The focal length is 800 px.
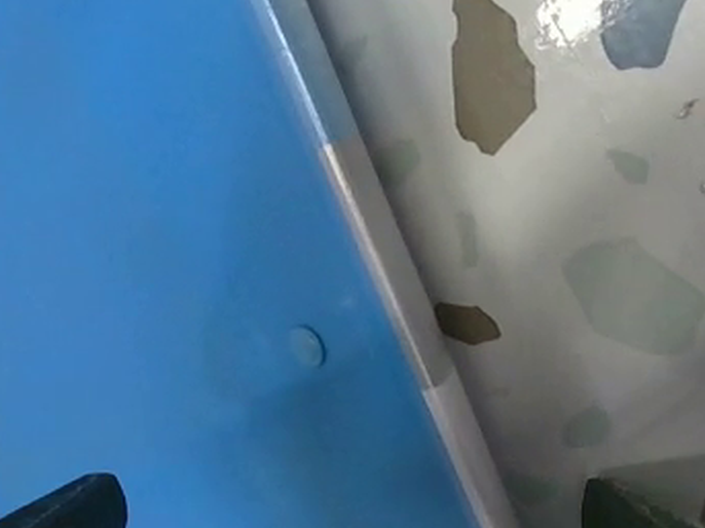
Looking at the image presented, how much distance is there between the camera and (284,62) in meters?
0.13

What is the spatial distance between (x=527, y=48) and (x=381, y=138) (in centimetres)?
3.2

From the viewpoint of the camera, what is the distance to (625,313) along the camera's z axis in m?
0.13

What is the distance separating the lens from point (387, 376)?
0.456ft

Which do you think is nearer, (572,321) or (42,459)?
(572,321)

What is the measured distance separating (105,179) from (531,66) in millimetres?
89

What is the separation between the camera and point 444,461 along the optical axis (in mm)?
138

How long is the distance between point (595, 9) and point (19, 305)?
0.16m

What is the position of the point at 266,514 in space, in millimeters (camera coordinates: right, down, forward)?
(-20, 57, 179)

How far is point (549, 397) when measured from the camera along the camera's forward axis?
0.474 ft

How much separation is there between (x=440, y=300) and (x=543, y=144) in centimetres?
3.7

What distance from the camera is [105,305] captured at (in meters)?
0.18

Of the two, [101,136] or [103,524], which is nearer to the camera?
[103,524]

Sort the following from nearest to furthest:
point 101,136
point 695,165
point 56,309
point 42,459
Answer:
1. point 695,165
2. point 101,136
3. point 56,309
4. point 42,459

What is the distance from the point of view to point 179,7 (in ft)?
0.45

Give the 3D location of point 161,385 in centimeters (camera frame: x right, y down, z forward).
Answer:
(-4.4, 2.8, 18.5)

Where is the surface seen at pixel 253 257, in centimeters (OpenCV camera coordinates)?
(-1.8, -0.1, 14.9)

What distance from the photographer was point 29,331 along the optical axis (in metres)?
0.21

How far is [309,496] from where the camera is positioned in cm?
16.6

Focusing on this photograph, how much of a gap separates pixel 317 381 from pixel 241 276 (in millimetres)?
24

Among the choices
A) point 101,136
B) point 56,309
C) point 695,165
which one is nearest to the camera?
point 695,165

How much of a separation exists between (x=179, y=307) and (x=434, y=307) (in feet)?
0.18

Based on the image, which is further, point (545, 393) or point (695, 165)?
point (545, 393)
